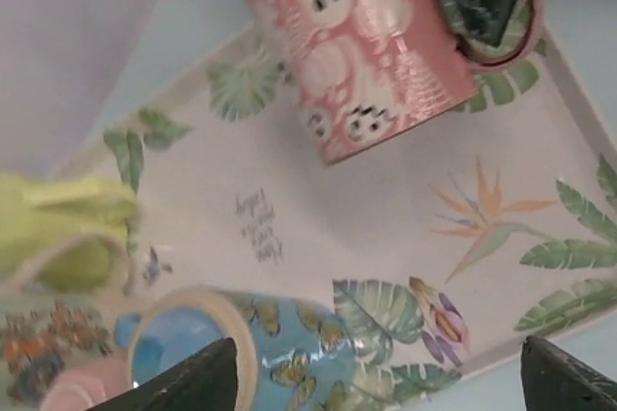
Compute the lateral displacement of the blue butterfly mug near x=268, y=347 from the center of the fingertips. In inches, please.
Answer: left 2.2in
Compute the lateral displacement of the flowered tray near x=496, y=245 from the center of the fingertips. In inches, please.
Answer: right 2.8in
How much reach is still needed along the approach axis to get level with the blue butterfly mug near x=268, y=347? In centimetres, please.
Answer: about 7.3cm
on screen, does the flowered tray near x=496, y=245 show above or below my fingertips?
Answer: above
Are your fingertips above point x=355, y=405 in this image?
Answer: yes
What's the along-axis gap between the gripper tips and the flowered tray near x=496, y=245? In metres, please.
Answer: about 0.156m
